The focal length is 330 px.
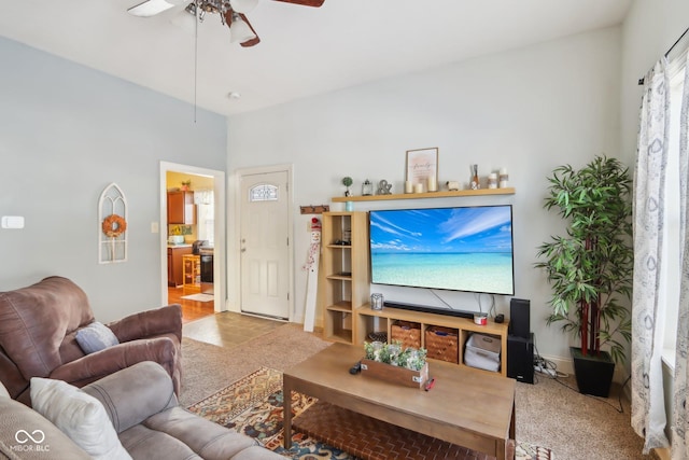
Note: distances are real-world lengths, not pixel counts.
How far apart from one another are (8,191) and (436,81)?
4026mm

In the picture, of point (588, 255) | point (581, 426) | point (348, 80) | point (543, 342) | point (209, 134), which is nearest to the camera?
point (581, 426)

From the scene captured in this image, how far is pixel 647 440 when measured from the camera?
5.80ft

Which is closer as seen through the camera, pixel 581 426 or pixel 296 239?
pixel 581 426

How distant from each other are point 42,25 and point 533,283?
4.60 m

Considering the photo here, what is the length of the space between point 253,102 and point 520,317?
12.7 feet

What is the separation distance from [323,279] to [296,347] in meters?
0.89

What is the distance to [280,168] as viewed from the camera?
438cm

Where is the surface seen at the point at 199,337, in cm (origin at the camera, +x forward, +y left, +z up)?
(378, 165, -123)

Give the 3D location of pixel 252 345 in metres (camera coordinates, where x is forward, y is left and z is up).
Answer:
(3.52, 0.98, -1.22)

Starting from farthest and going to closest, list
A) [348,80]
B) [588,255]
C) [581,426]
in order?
[348,80] > [588,255] > [581,426]

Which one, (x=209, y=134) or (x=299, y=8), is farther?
(x=209, y=134)

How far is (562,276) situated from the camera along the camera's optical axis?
8.58 ft

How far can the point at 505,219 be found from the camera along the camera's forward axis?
285 centimetres

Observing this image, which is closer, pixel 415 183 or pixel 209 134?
pixel 415 183

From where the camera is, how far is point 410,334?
3.17m

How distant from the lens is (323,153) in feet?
13.3

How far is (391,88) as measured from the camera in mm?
3594

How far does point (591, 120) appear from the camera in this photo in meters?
2.73

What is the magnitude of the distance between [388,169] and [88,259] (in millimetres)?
3222

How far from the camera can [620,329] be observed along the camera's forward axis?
2484mm

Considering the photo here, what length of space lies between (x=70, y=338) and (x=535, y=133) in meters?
3.83

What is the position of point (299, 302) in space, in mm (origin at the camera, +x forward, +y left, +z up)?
(4277, 577, -932)
